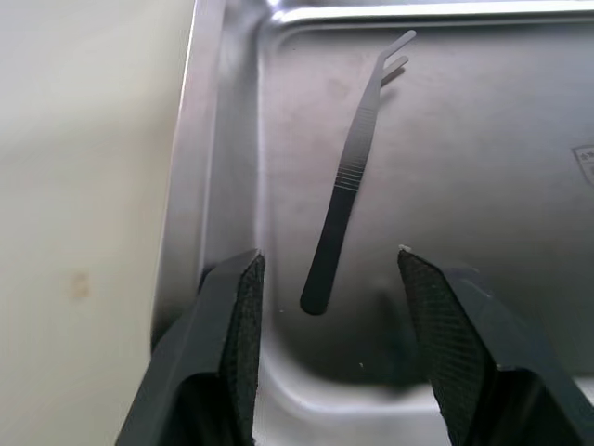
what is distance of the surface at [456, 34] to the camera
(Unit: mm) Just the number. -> 163
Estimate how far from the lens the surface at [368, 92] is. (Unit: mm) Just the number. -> 149
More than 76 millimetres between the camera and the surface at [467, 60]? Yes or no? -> Yes.
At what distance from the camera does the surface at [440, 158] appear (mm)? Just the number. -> 134
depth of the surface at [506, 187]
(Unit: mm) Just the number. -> 127
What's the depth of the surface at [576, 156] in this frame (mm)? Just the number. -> 133
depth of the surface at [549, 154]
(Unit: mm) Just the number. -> 134
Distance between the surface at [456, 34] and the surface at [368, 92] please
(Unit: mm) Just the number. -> 55
